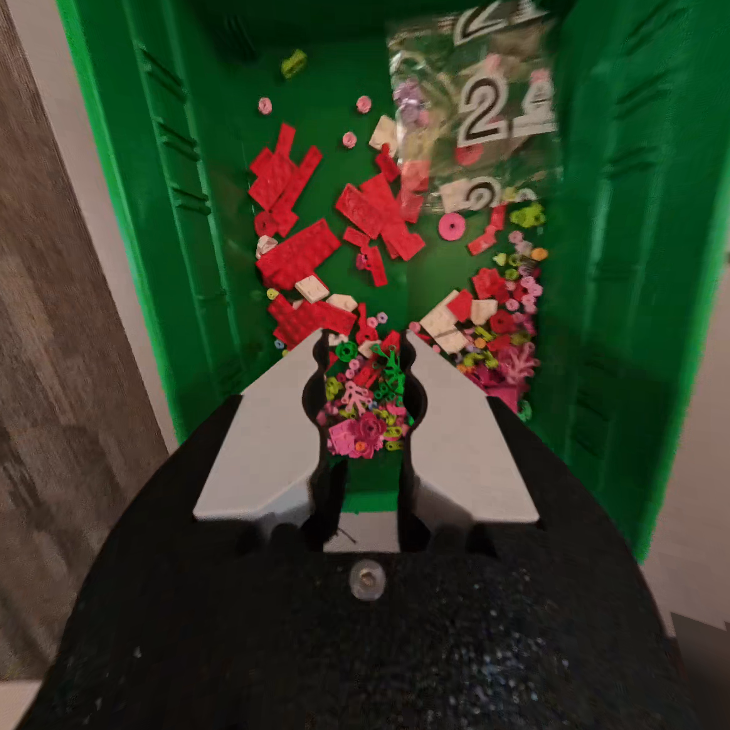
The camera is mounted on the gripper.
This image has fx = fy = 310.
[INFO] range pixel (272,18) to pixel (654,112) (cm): 17.9
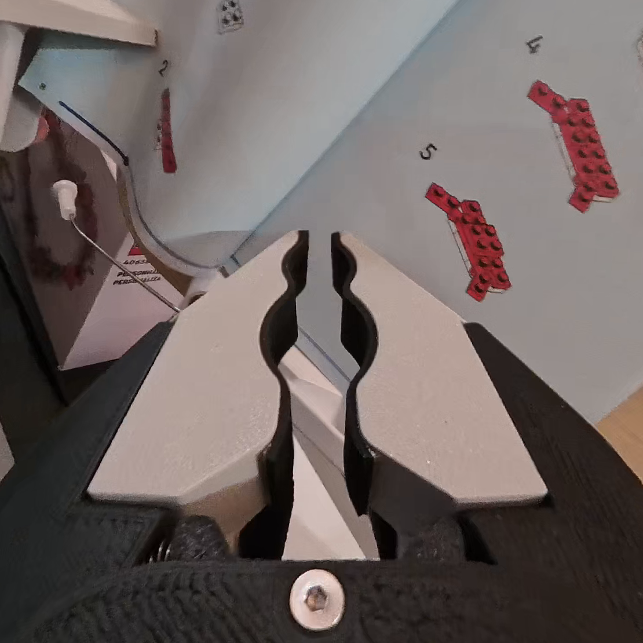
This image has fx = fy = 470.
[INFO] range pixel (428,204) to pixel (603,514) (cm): 10.5
